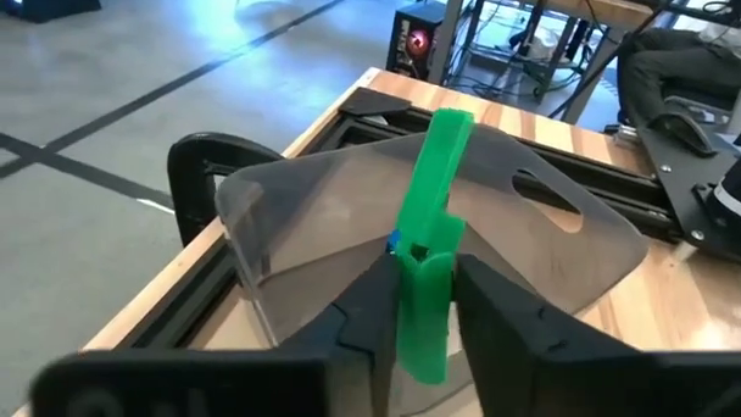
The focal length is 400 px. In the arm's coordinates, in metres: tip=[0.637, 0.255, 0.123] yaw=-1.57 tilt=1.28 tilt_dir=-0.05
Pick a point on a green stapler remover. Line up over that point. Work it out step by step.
Green stapler remover: pixel (429, 253)
Spot straight below the gripper: (429, 270)
Gap right in the image ≈ -0.002 m
Gap up in the image ≈ -0.003 m
Image right, in the arm's axes = (cos(yaw), sin(yaw)) = (cos(-1.57), sin(-1.57)) = (0.001, -1.000)
Image up, in the arm's axes = (-sin(yaw), cos(yaw)) = (1.000, 0.001)
Move = gap right × image right + gap up × image up = -0.002 × (0.001, -1.000) + (-0.003) × (1.000, 0.001) = (-0.003, 0.002) m
Goal = tip + move = (0.637, 0.255) + (-0.003, 0.002) = (0.634, 0.257) m
Distance to move = √((-0.003)² + 0.002²) = 0.004 m
Lined up before the move (within 0.02 m)? 0.004 < 0.02, so yes
